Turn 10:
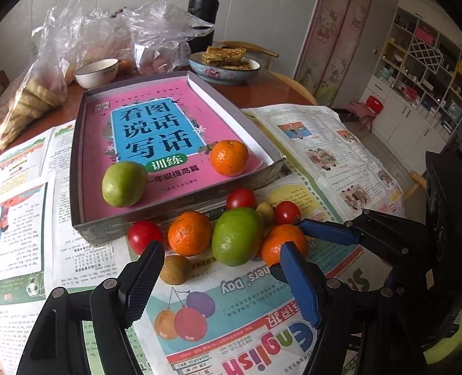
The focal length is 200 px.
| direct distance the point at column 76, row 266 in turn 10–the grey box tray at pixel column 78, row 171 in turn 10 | 11 cm |
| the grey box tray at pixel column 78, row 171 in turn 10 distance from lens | 18 cm |
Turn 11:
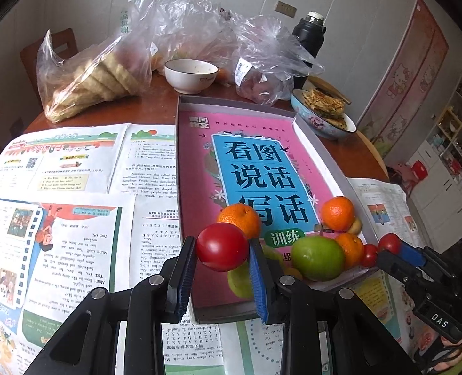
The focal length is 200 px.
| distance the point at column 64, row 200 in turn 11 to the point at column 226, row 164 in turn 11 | 21 cm |
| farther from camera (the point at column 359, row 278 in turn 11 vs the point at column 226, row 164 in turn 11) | the point at column 226, row 164 in turn 11 |
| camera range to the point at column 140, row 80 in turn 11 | 31 cm |
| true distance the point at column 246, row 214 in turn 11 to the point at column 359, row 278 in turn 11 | 14 cm |
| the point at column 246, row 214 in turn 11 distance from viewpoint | 17 cm |
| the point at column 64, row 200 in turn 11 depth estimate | 16 cm |
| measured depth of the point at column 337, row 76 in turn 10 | 174 cm |
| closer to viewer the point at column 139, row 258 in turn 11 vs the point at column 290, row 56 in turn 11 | the point at column 139, row 258 in turn 11 |
